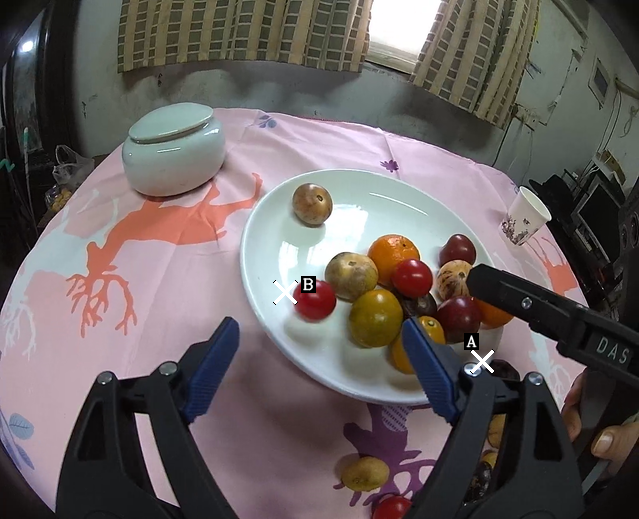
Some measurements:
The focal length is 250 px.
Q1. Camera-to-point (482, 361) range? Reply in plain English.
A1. Looks like 14.7 cm.

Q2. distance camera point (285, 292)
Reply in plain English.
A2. That's 18.9 cm.

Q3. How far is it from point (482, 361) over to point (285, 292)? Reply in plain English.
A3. Straight line: 16.8 cm.

